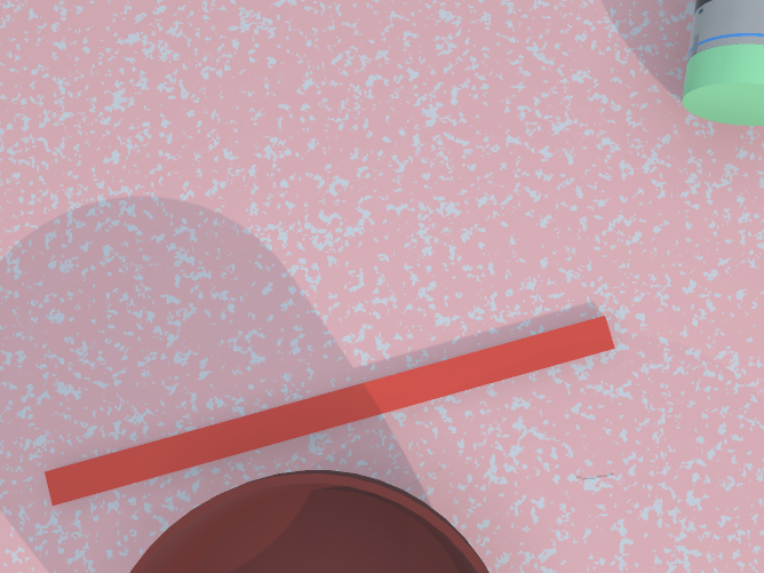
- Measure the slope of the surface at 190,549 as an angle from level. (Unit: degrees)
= 77
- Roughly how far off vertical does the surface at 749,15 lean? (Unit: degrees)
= 67
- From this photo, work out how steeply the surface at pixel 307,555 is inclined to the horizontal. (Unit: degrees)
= 0
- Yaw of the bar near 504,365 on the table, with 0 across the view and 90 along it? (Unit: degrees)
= 15
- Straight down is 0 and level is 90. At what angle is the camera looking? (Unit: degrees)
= 7
